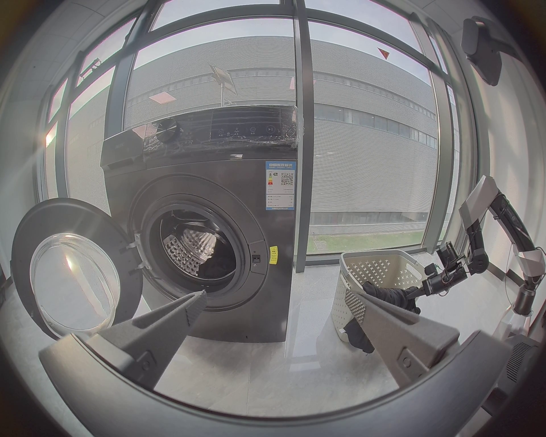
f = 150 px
How far into the scene is point (353, 163), counting from the camera? Tell me briefly.
Looking through the camera, point (353, 163) is about 36.0 in away.

Need to know how much deeper point (351, 214) is than point (214, 102). Use a full sentence.
The depth of point (351, 214) exceeds that of point (214, 102) by 11.2 in.

Please determine whether point (385, 109) is closer to the camera than point (253, 245). Return a boolean.
false

Between point (385, 109) and point (345, 178), how far is it? Tell me briefly.
As the crow flies, point (345, 178) to point (385, 109) is 25.9 in.

Estimate the distance between the camera and point (345, 178). Tell me briefly.
The distance between the lens and point (345, 178) is 37.6 in.

